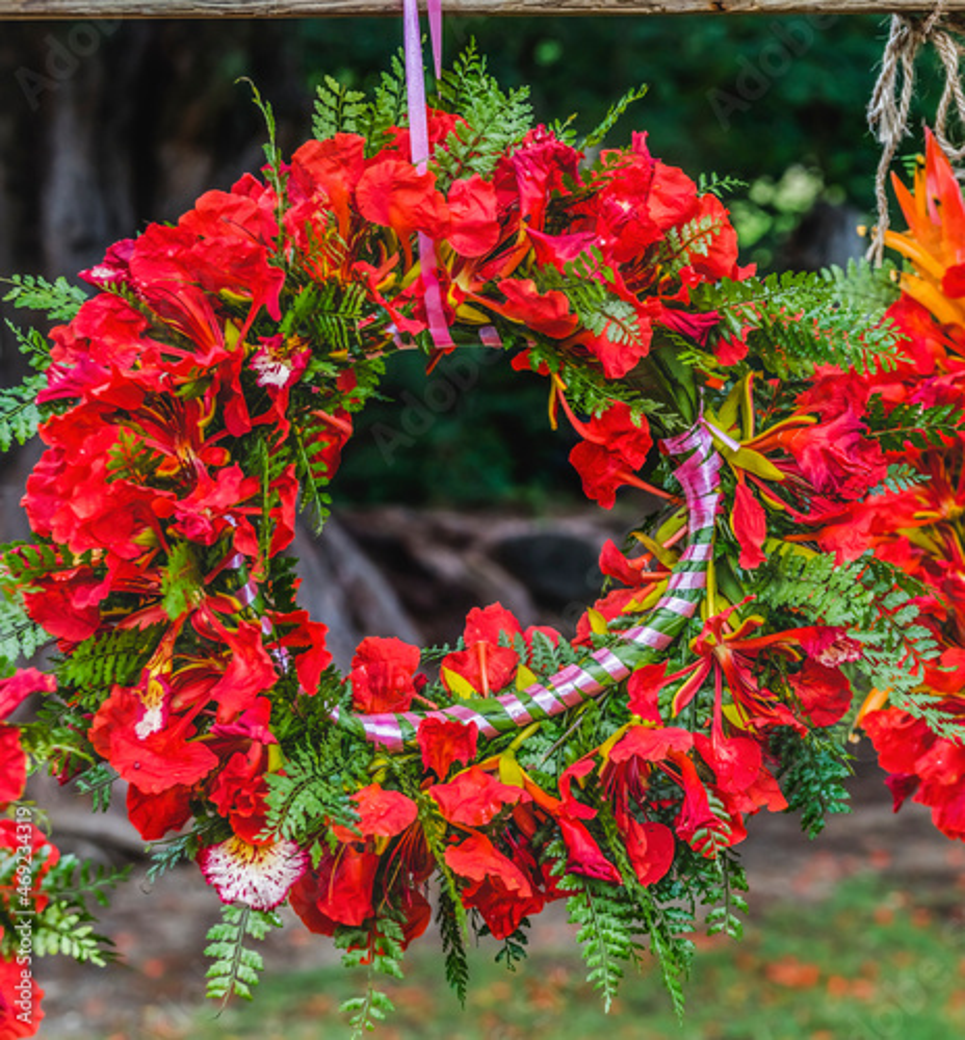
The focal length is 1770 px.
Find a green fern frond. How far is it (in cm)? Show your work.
Pixel: (803, 321)
Edges: (691, 294), (897, 344)
Size in pixels = sqrt((897 - 691)^2 + (344 - 294)^2) = 212 px
True size: about 9.8 cm
Distance = focal length * true size / size in pixels = 1770 * 9.8 / 212 = 81.8 cm
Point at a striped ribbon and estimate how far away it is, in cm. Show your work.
Pixel: (600, 660)
Edges: (392, 751), (716, 510)
Size in pixels = sqrt((716 - 392)^2 + (751 - 510)^2) = 404 px
True size: about 18.9 cm
Distance = focal length * true size / size in pixels = 1770 * 18.9 / 404 = 82.8 cm
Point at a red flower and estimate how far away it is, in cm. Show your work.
Pixel: (146, 751)
Edges: (94, 716), (202, 778)
Size in pixels = sqrt((202 - 94)^2 + (778 - 716)^2) = 125 px
True size: about 5.5 cm
Distance = focal length * true size / size in pixels = 1770 * 5.5 / 125 = 77.9 cm
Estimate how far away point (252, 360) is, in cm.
79.6
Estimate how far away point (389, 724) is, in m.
0.83
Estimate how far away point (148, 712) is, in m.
0.78
